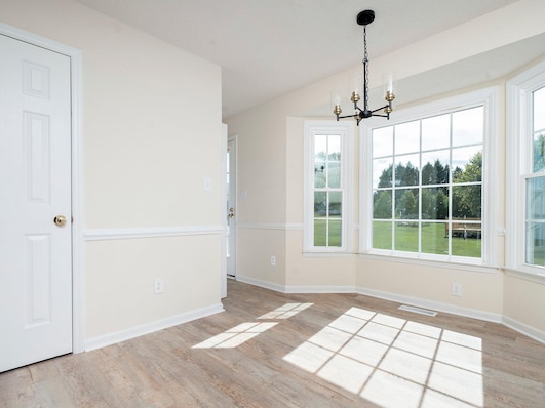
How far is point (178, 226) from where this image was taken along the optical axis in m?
2.92

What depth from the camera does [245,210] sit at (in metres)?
4.69

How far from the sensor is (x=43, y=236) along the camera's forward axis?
2169mm

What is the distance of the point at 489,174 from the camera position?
3.01 m

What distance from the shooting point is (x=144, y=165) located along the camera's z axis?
2.70m

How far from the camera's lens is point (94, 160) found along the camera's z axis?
242 centimetres

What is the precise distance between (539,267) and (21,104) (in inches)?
163

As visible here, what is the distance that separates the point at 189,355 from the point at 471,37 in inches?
132

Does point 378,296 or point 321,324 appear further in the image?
point 378,296

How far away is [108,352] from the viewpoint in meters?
2.27

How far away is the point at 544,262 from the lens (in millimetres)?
2565

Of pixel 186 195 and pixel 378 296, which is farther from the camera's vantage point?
pixel 378 296

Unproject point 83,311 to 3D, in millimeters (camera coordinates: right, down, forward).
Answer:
(-1415, 808, 2303)

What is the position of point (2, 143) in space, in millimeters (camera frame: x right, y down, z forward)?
(-1729, -387, 2031)

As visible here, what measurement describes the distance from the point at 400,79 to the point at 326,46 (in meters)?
0.78

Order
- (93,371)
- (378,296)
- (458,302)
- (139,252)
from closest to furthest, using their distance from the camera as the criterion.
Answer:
1. (93,371)
2. (139,252)
3. (458,302)
4. (378,296)

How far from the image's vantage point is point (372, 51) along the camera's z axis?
3.09 meters

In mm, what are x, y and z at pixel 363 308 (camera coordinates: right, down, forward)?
(1001, 1143, 3322)

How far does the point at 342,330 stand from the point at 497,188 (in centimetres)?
202

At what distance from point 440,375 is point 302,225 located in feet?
7.88

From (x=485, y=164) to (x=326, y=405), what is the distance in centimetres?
273

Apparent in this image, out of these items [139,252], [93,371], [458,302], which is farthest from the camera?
[458,302]

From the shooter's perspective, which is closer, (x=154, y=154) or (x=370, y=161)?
(x=154, y=154)
